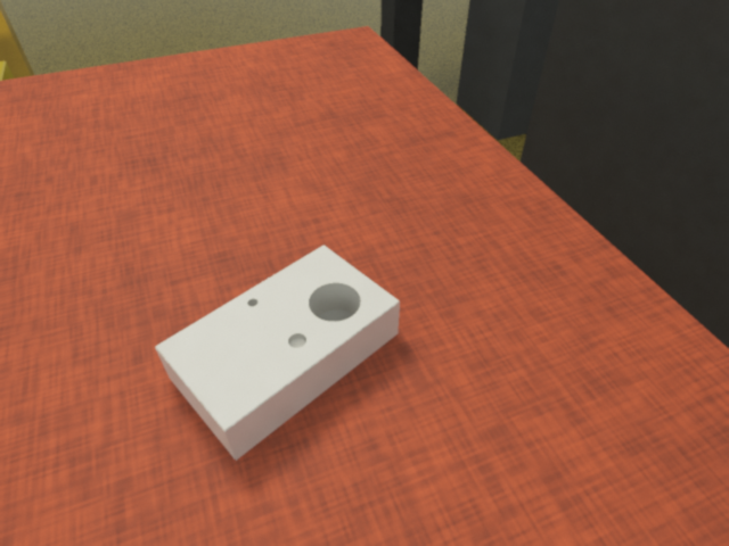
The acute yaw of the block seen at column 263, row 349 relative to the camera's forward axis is 47°.
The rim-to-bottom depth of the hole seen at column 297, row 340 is 0.4 cm.
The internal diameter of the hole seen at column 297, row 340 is 0.9 cm.
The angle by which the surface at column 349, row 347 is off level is 89°.
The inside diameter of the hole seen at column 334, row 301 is 2.7 cm.
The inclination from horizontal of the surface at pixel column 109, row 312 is 0°.
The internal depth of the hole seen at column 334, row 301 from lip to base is 2.2 cm.
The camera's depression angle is 45°.
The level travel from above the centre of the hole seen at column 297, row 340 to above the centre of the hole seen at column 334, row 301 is 3.1 cm.
